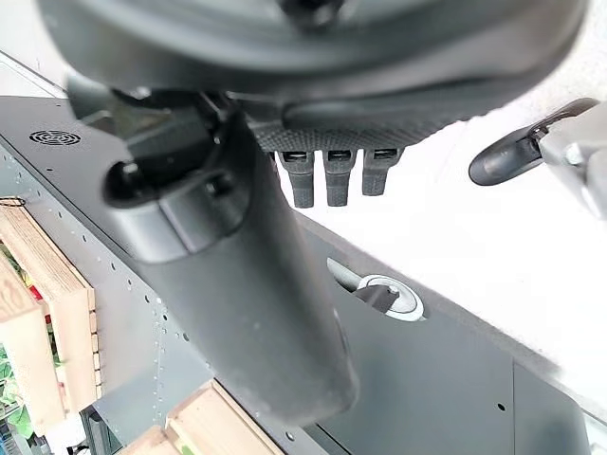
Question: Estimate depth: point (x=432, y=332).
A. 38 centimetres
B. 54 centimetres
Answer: B. 54 centimetres

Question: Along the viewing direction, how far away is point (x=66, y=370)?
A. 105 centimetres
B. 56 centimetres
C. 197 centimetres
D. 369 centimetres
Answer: B. 56 centimetres

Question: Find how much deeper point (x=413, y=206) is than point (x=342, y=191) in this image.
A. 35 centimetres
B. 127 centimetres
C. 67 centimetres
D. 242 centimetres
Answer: A. 35 centimetres

